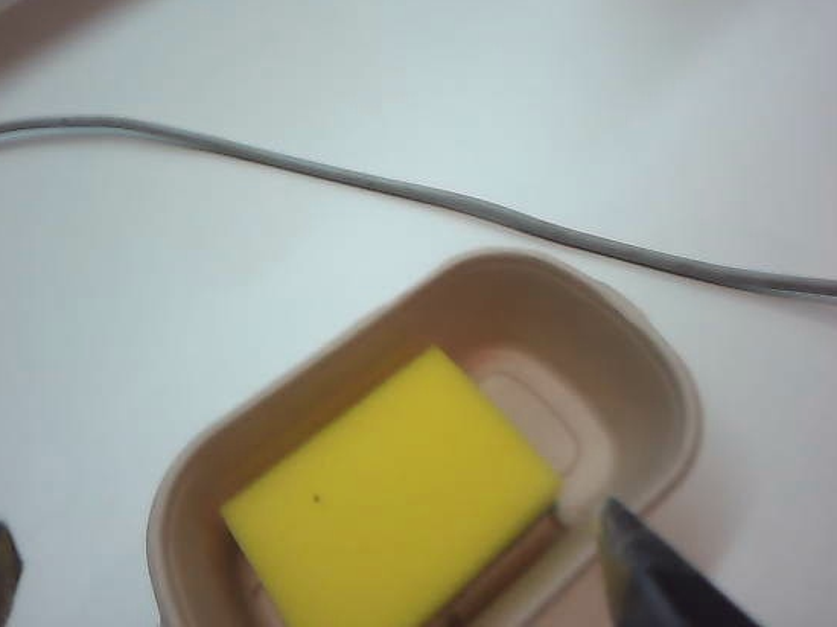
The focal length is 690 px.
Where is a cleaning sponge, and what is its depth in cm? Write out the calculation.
Location: (388, 499)
Edge pixels: (327, 427), (453, 593)
Apparent size = √((453 − 327)² + (593 − 427)²) = 208 px
True size ≈ 7.2 cm
Depth = focal length × true size / apparent size = 690 × 7.2 / 208 = 23.9 cm
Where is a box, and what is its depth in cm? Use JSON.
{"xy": [671, 401], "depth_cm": 26.2}
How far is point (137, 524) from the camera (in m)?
0.284
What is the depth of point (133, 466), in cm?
29.8
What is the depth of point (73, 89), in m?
0.452
